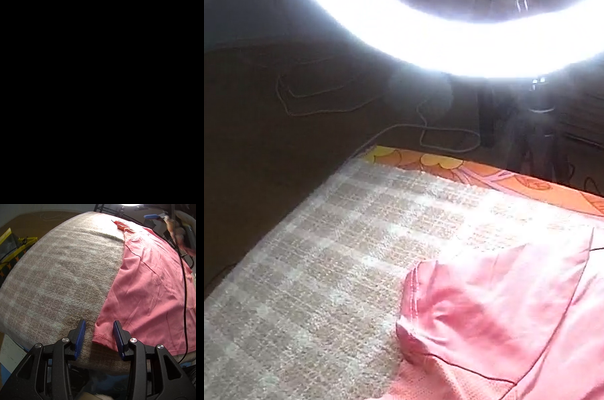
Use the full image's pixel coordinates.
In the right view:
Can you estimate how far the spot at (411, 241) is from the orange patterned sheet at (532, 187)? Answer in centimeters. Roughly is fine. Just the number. 11
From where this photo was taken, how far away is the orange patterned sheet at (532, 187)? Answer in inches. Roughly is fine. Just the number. 13
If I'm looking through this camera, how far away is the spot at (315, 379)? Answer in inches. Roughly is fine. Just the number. 9
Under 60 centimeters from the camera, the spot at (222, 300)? Yes.
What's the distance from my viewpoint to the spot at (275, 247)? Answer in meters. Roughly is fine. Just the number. 0.32
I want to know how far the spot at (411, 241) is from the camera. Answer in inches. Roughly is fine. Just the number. 11
